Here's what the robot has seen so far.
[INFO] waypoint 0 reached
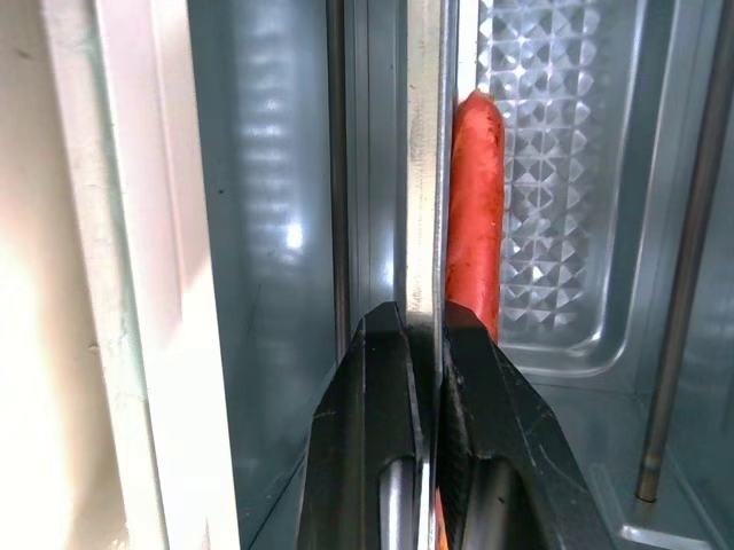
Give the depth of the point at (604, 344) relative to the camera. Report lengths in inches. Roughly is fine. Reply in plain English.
By my estimate, the point at (604, 344) is 11 inches from the camera.
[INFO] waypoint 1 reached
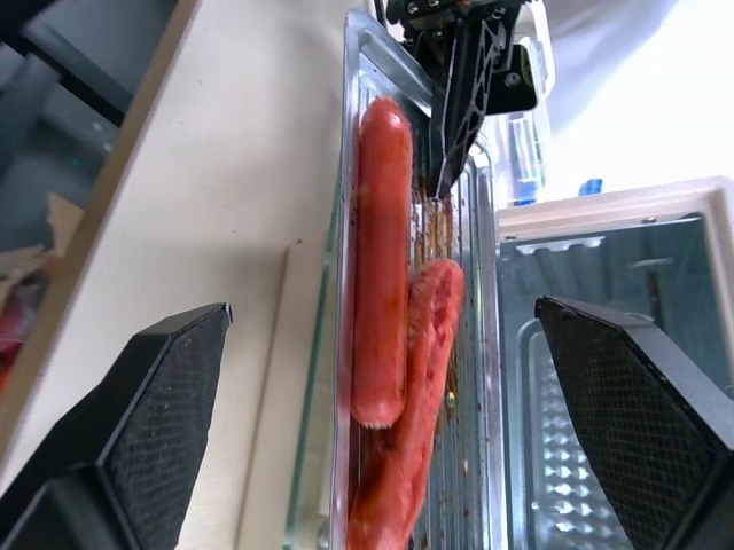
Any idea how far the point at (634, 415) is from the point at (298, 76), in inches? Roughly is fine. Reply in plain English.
The vector from the point at (634, 415) to the point at (298, 76) has a length of 10 inches.
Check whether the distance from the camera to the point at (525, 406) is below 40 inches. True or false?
true
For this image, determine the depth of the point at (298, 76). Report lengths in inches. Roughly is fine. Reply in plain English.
The point at (298, 76) has a depth from the camera of 11 inches.
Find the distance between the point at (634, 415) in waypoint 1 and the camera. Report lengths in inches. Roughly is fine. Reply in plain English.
The distance between the lens and the point at (634, 415) in waypoint 1 is 3 inches.
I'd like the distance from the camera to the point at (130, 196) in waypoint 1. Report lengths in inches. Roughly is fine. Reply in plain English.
The depth of the point at (130, 196) in waypoint 1 is 7 inches.
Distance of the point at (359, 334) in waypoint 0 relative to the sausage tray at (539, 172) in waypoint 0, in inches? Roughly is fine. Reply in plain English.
The sausage tray at (539, 172) in waypoint 0 and the point at (359, 334) in waypoint 0 are 9 inches apart.
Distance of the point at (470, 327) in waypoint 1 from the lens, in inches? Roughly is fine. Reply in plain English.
The point at (470, 327) in waypoint 1 sits 9 inches from the camera.
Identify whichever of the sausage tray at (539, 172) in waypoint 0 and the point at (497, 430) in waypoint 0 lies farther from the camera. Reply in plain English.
Comparing how far the sausage tray at (539, 172) in waypoint 0 and the point at (497, 430) in waypoint 0 are from the camera, the farther is the sausage tray at (539, 172) in waypoint 0.
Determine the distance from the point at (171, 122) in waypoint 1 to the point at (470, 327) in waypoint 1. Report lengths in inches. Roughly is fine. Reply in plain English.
The distance from the point at (171, 122) in waypoint 1 to the point at (470, 327) in waypoint 1 is 7 inches.
